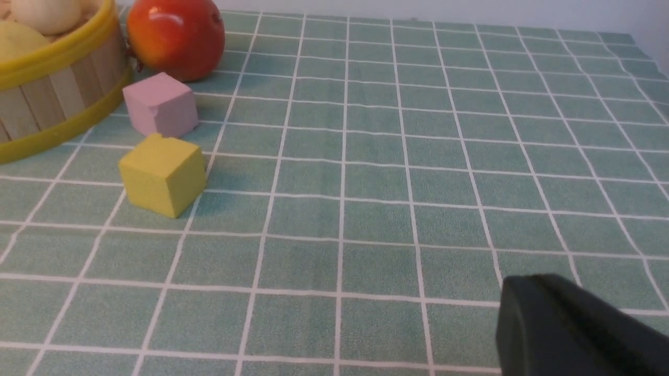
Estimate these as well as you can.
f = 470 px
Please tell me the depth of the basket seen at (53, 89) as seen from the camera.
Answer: 0.340 meters.
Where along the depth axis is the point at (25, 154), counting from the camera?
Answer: 0.351 meters.
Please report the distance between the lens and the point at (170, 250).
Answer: 0.299 meters.
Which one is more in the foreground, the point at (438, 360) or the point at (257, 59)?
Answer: The point at (438, 360).
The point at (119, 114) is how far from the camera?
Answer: 0.399 meters.
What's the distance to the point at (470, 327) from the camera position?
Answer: 0.271 meters.
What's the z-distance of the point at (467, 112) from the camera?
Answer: 0.436 meters.
